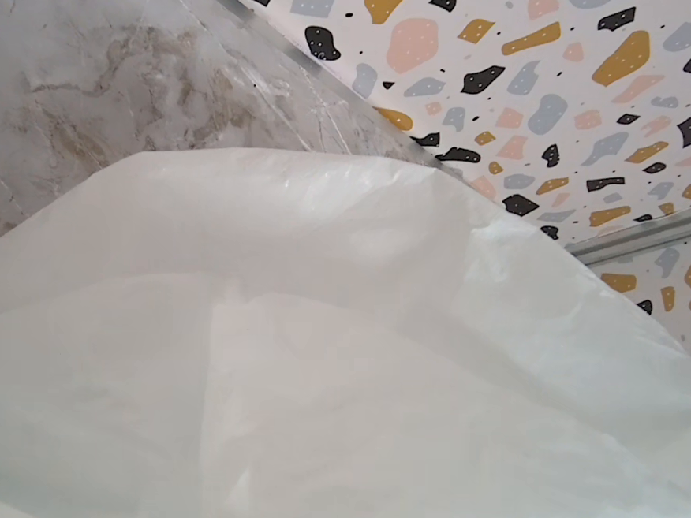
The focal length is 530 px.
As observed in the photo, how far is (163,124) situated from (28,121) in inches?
4.02

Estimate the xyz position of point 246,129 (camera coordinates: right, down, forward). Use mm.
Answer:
(-86, -99, 441)

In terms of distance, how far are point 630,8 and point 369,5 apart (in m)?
0.230

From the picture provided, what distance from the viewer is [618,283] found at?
91.9cm

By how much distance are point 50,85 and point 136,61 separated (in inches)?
2.96

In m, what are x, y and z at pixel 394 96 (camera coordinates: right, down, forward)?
(0.045, -0.168, 0.642)

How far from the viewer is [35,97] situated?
0.980 feet

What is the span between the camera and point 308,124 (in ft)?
1.678

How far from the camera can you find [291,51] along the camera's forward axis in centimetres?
53.9

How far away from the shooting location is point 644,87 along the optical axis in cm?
66.0

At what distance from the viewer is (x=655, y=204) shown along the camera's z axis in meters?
0.853

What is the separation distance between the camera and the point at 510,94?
0.654 metres

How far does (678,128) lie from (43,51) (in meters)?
0.682

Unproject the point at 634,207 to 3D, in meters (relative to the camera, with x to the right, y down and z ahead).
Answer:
(0.376, -0.060, 0.856)

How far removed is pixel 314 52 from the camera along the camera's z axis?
578 millimetres

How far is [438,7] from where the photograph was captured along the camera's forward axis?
550 millimetres
